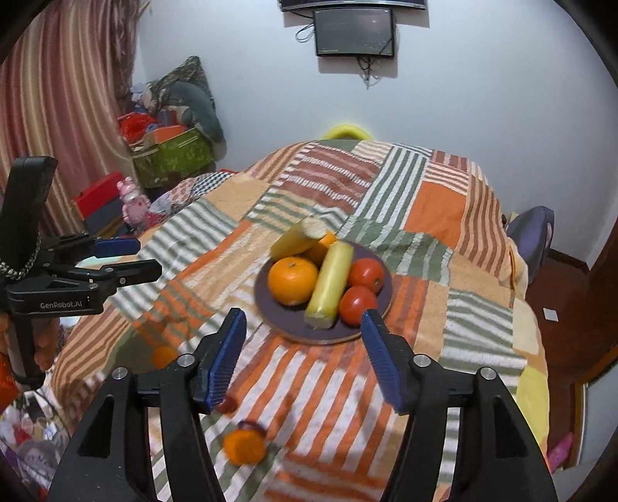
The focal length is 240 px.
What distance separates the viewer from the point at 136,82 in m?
1.246

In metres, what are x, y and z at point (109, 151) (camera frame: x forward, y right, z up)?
(1.124, -1.321, 0.722)

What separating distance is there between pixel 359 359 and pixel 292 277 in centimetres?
12.8

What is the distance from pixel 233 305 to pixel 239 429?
18.2cm

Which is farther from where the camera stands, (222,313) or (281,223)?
(281,223)

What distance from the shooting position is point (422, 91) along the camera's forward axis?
87.2 centimetres

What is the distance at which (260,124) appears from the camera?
4.378ft

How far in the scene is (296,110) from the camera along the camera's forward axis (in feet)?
3.939

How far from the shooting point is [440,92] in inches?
32.72

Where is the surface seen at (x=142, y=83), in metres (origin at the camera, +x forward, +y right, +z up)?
(1.211, -1.279, 1.383)

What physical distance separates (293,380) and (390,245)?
0.893 ft

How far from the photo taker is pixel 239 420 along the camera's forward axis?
0.194 m

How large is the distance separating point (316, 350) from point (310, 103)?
1313mm

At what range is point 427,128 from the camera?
99.6 centimetres

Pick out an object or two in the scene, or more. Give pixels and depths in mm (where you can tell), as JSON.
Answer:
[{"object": "yellow cob", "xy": [330, 284], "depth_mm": 288}, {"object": "loose orange", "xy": [245, 443], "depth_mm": 152}, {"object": "screen", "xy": [353, 33]}, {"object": "dark round plate", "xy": [270, 313], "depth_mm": 303}, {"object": "corn cob", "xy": [293, 238], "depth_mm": 300}, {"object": "pink toy", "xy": [133, 201], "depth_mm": 797}]

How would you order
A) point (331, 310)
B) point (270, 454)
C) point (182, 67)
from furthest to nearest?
point (182, 67) → point (331, 310) → point (270, 454)

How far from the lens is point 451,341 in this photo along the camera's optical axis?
0.744 feet

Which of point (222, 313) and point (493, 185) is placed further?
point (493, 185)
